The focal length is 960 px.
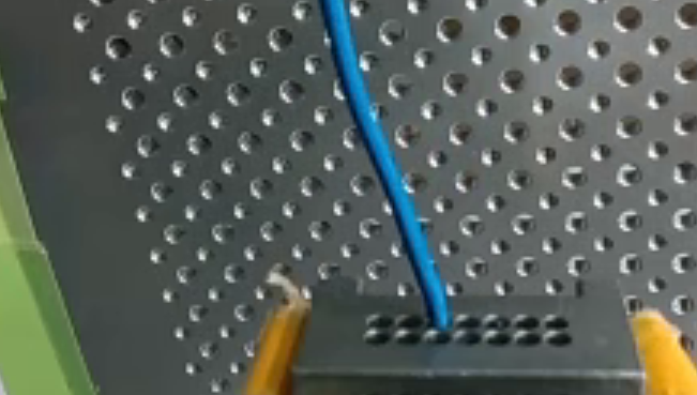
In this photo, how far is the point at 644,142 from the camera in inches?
13.23

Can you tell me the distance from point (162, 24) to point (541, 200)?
15.1 cm

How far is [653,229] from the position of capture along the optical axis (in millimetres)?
354

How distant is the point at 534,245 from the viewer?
367 millimetres

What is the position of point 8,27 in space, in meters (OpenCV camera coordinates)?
(-0.121, -0.061, 0.364)

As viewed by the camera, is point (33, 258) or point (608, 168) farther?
point (33, 258)

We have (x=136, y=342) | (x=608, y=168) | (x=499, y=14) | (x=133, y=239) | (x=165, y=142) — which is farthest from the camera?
(x=136, y=342)

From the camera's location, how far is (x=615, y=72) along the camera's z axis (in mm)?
325

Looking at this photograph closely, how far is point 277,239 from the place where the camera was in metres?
0.390

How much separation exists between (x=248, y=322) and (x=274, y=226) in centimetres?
5.0

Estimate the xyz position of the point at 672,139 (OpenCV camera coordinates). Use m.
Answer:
(0.115, -0.021, 0.333)

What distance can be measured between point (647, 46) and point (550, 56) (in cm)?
3.3

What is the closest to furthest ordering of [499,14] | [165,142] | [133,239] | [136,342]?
[499,14], [165,142], [133,239], [136,342]

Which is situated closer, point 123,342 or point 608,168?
point 608,168

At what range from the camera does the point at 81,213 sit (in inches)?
15.84

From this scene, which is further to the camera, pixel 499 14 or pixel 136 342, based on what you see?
pixel 136 342

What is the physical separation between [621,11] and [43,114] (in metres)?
0.217

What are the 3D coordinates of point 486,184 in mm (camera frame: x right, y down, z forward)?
(51, -5, 358)

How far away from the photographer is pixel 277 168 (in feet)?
1.228

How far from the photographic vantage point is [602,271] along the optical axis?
0.368m

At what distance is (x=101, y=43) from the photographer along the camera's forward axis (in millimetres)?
359

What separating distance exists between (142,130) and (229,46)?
0.164 feet

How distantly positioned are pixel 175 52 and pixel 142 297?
0.377ft
